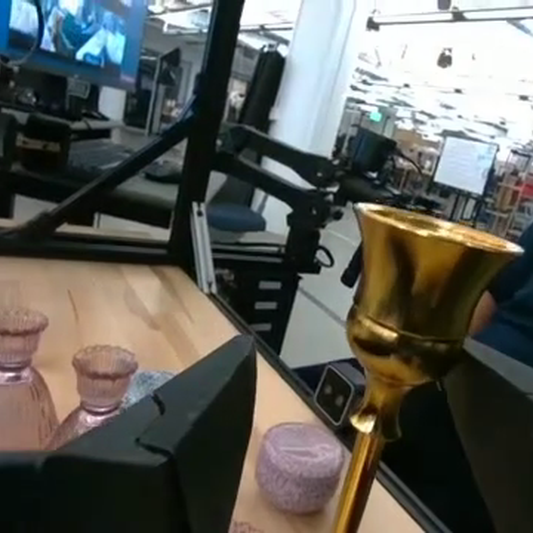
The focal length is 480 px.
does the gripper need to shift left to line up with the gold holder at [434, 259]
no
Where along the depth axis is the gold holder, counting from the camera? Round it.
approx. 9 cm
